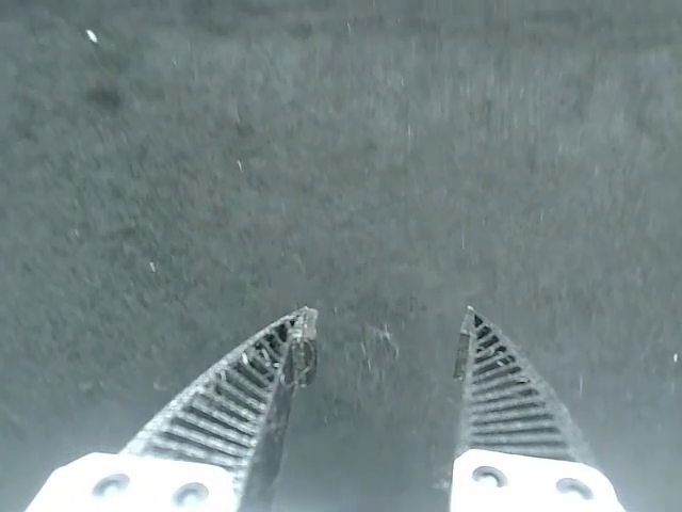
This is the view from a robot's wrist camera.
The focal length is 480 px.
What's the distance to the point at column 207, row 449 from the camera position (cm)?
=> Around 8.7 centimeters.
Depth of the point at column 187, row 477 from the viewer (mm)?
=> Approximately 76 millimeters.
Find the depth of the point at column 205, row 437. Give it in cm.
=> 8.9 centimeters from the camera.
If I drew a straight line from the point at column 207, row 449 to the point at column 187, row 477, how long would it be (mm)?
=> ~12 millimeters
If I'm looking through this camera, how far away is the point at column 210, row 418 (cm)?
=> That's 9.3 centimeters.
